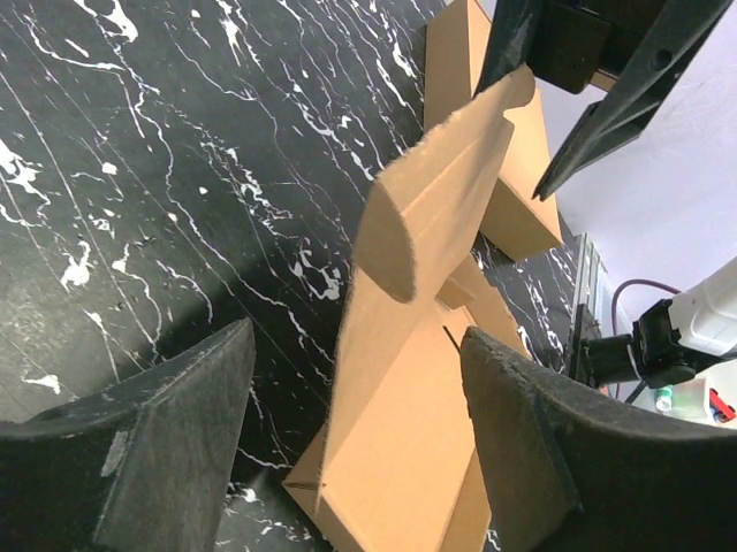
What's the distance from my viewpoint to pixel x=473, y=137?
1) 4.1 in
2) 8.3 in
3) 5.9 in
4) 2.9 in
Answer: 2)
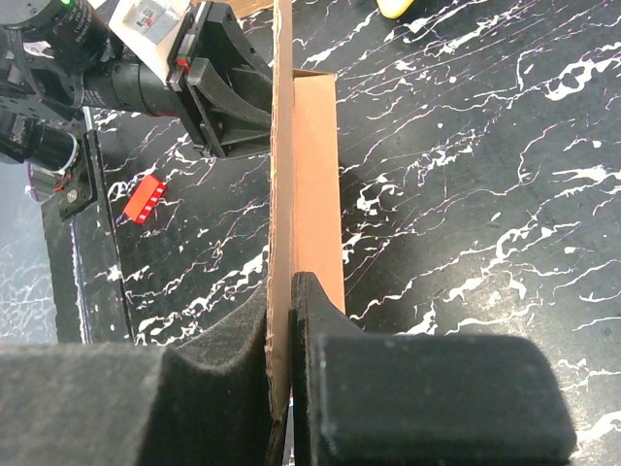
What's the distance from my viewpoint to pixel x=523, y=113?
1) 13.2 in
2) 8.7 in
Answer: 1)
